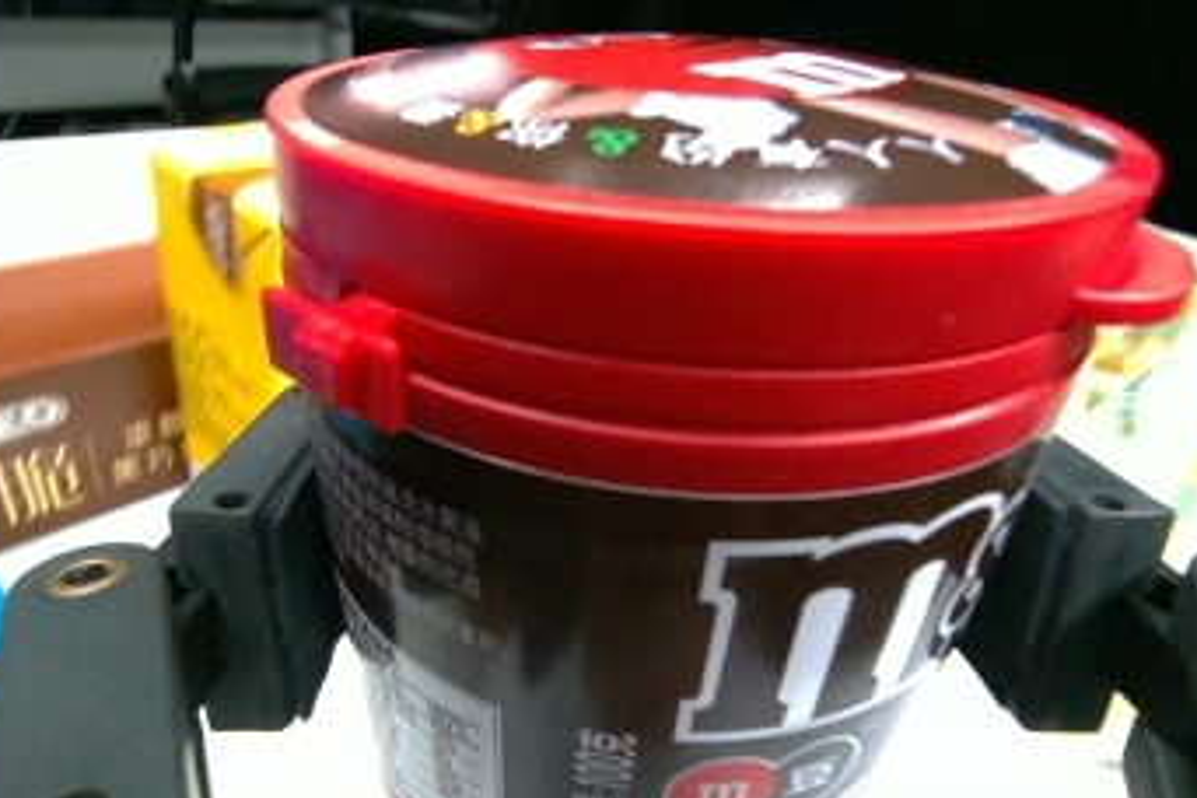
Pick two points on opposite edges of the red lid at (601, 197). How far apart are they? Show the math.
Real span ~ 5.9 cm
Endpoints: (282, 186), (1139, 217)
Span in pixels = sqrt((1139 - 282)**2 + (217 - 186)**2) = 858 px
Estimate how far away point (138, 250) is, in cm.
22.3
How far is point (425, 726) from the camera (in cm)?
7.2
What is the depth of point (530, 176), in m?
0.046
